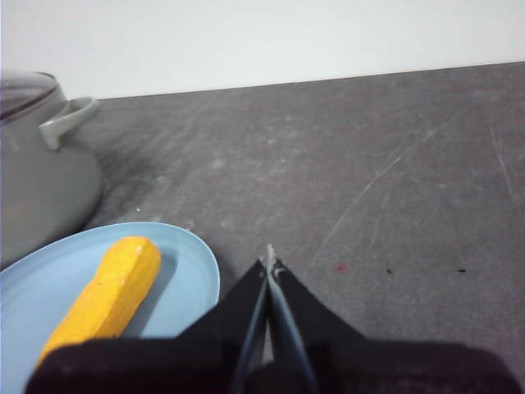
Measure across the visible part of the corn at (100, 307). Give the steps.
Real size: about 3.9 cm
Opposite edges: (80, 294), (127, 325)
Size in pixels = sqrt((127 - 80)^2 + (325 - 294)^2) = 56 px
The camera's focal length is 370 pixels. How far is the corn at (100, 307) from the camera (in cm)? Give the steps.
Distance from the camera = focal length * real size / size in pixels = 370 * 3.9 / 56 = 25.8 cm
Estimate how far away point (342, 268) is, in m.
0.29
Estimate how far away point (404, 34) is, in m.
0.66
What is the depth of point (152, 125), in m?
0.63
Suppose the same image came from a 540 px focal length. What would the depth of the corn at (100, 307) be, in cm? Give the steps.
Distance from the camera = focal length * real size / size in pixels = 540 * 3.9 / 56 = 37.6 cm
